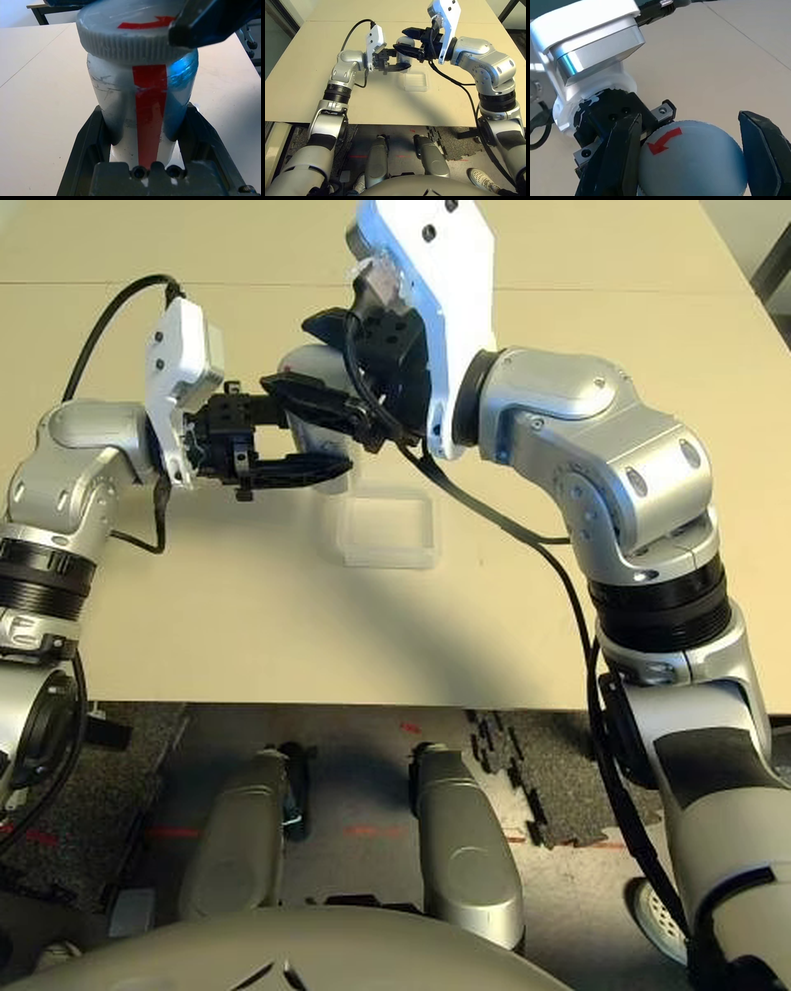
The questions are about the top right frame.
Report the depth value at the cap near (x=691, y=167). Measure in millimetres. 108 millimetres, roughly.
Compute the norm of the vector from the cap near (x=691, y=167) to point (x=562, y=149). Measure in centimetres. It comes to 30.3 centimetres.
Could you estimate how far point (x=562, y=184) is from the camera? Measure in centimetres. Looks like 32.5 centimetres.
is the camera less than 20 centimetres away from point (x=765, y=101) no
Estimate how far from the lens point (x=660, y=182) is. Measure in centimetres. Maybe 10.7 centimetres.
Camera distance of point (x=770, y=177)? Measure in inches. It's roughly 3.5 inches from the lens.
